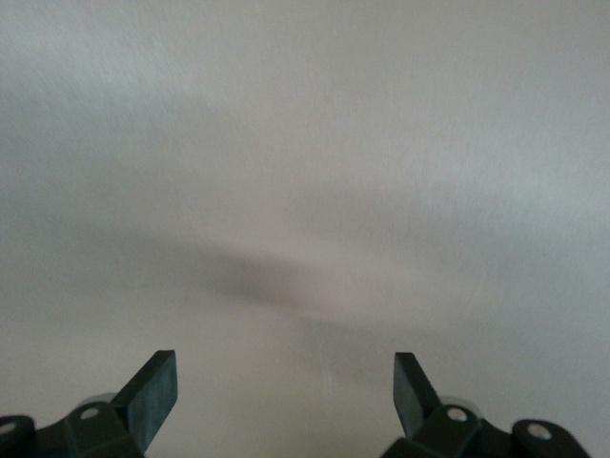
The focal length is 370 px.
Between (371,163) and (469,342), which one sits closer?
(371,163)

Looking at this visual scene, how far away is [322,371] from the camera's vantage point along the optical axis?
23.4 centimetres

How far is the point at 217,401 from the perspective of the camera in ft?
0.784

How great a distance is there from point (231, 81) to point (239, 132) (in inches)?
1.03

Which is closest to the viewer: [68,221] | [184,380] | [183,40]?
[183,40]

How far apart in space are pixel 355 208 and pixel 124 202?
132 mm

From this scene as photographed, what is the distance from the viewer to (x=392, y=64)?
0.634 feet

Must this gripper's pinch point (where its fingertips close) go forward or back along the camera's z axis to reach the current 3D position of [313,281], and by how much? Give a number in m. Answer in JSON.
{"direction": "forward", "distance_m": 0.056}

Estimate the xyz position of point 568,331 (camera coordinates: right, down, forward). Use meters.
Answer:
(0.163, 0.062, 0.229)

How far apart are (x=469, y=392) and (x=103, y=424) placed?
0.718 feet

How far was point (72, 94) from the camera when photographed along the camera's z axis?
19.6 cm

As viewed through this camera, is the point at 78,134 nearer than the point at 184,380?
Yes

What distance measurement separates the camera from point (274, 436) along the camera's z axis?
24.5 centimetres

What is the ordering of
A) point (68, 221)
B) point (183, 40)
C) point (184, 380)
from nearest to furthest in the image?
point (183, 40) < point (68, 221) < point (184, 380)

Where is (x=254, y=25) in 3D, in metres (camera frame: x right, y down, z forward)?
(-0.028, -0.107, 0.188)

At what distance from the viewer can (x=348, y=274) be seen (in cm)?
21.9

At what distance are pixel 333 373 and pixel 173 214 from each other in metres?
0.138

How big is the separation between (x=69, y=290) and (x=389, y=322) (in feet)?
0.640

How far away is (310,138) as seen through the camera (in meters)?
0.201

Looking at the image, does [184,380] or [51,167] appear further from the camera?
[184,380]

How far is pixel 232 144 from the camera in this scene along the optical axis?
0.202 metres

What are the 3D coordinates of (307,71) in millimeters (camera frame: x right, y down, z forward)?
(0, -85, 194)

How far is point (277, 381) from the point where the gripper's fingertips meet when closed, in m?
0.079

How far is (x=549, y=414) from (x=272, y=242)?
216mm

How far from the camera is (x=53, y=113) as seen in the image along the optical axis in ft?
0.649

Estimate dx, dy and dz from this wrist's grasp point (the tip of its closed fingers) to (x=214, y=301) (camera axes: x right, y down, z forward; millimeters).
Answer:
(-46, -21, 59)

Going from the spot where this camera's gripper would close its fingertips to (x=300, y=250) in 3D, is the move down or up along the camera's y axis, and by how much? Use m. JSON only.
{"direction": "up", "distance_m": 0.052}
